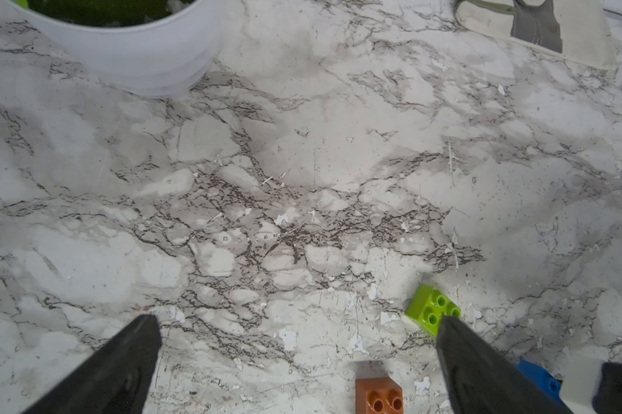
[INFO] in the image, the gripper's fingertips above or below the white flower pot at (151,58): Below.
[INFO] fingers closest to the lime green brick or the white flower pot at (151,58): The white flower pot.
